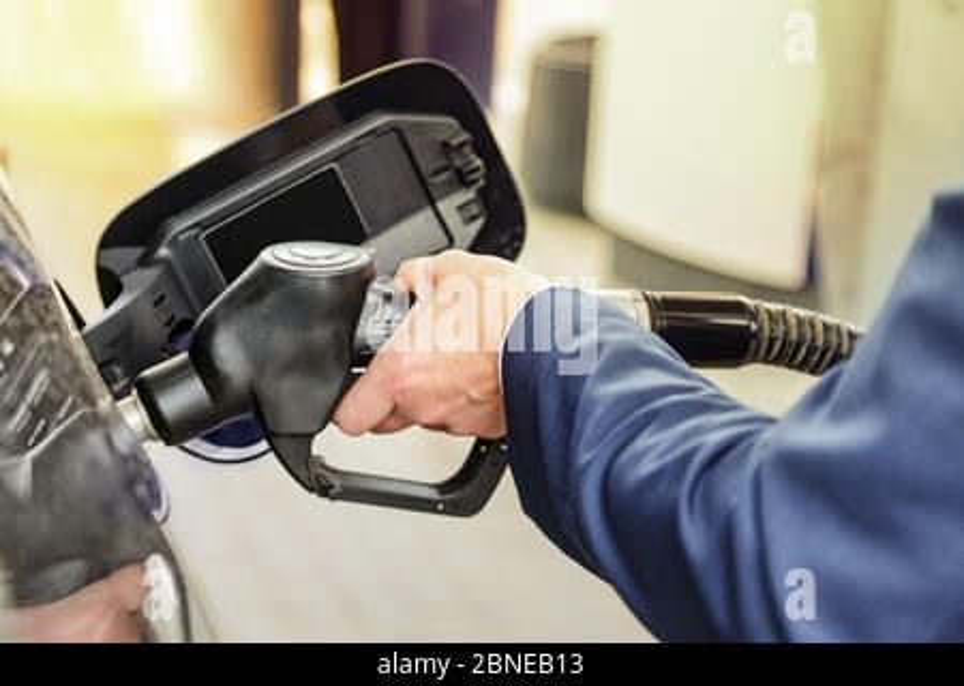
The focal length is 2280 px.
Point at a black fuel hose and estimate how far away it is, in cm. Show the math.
Pixel: (740, 331)
Edge pixels: (598, 294), (853, 350)
Apparent span = √((853 - 598)² + (350 - 294)²) = 261 px
Real span ≈ 14.0 cm
Distance from the camera = focal length · real span / apparent span = 2280 · 14.0 / 261 = 122.3 cm
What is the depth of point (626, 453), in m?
1.064
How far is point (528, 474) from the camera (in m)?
1.138
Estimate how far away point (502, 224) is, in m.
1.313
